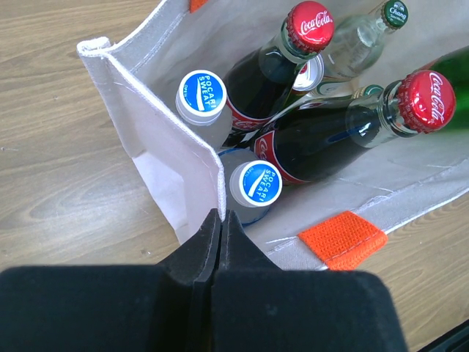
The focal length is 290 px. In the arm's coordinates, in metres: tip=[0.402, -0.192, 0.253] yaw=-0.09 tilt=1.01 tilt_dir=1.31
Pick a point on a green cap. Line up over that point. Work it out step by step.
Green cap: at (394, 12)
Spot straight below the gripper: (186, 213)
Offset right in the image ≈ 0.176 m
Offset up in the image ≈ 0.188 m
Image right, in the arm's axes = (cos(yaw), sin(yaw)) = (cos(-0.09), sin(-0.09)) = (0.996, -0.090)
Image up, in the arm's axes = (-sin(yaw), cos(yaw)) = (0.090, 0.996)
Move = offset right × image right + offset up × image up = 0.176 × (0.996, -0.090) + 0.188 × (0.090, 0.996) = (0.192, 0.171) m
Target = tip + move = (0.402, -0.192) + (0.192, 0.171) = (0.594, -0.021) m
Length of the move = √(0.192² + 0.171²) = 0.257 m
Already lined up (within 0.02 m)? 0.257 ≥ 0.02, so no
